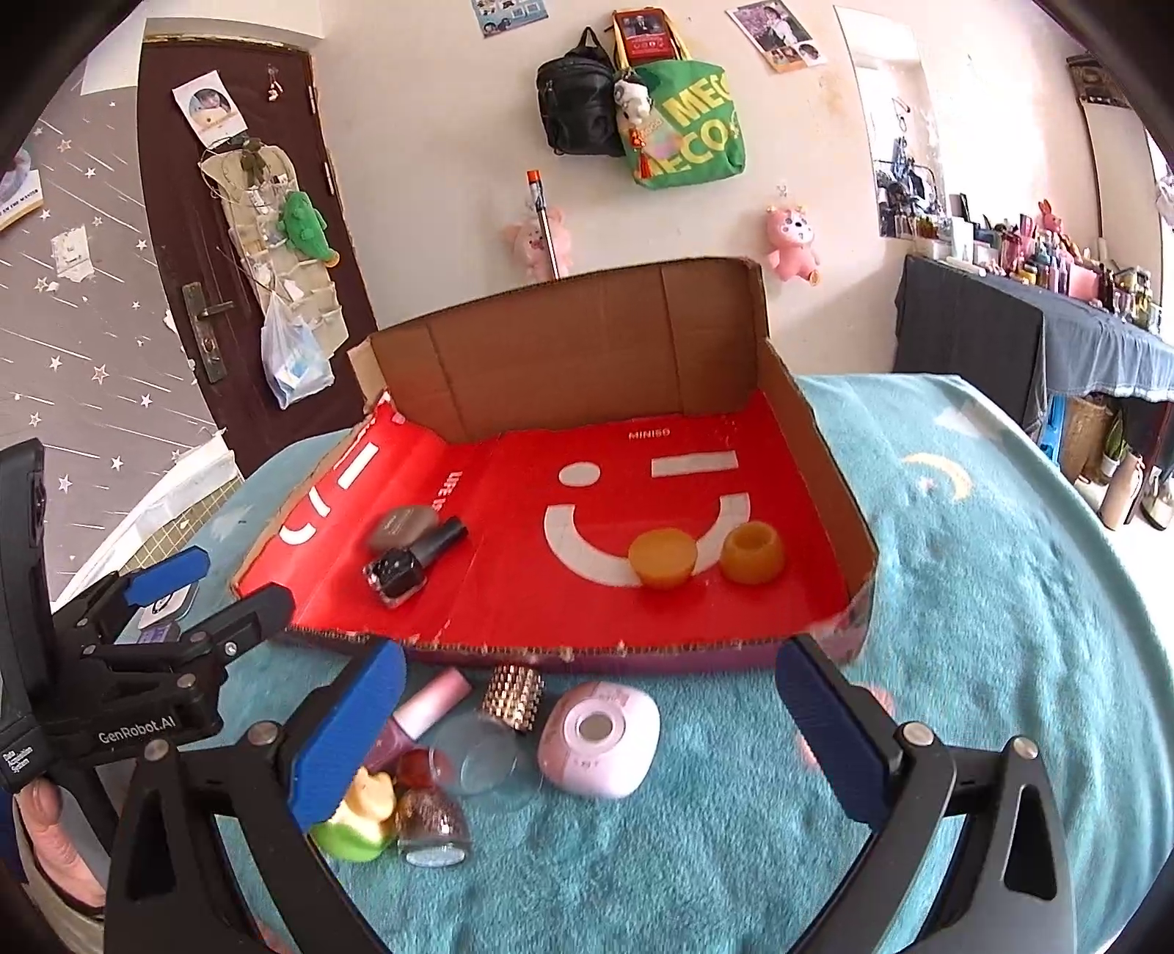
If you rotated this photo by 180 degrees, would the black nail polish bottle at (410, 561) be the higher of the two, compared with the pink nail polish?
no

Does the black nail polish bottle at (410, 561) fail to be farther from the camera than the green-yellow toy?
no

Would an on-camera flash light the black nail polish bottle at (410, 561) less strongly than the glittery bottle at (431, 823)?
yes

Pulling the green-yellow toy to centre it in the picture: is the leading edge its right or left side?
right

Trimming the image from the top edge downward, which of the pink nail polish or the orange cup stays visible longer?
the pink nail polish

Suppose this picture is shown in an ordinary, unmirrored preview. Does the glittery bottle at (431, 823) appear on the left or right side of the orange lid?
left

